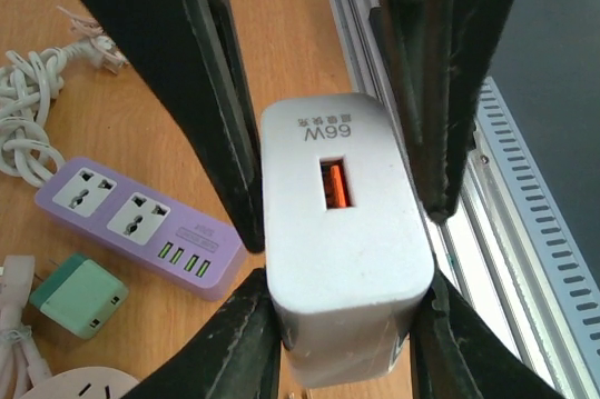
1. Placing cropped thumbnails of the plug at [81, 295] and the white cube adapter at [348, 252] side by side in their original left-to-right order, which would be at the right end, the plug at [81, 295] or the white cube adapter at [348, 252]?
the white cube adapter
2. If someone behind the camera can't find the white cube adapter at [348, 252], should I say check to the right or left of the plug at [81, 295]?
right
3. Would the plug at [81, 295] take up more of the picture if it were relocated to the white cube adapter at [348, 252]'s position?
yes
